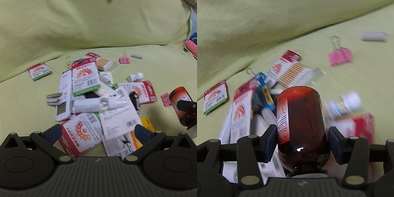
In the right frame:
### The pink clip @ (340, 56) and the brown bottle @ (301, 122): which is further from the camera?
The pink clip is farther.

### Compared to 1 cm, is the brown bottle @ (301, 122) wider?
yes

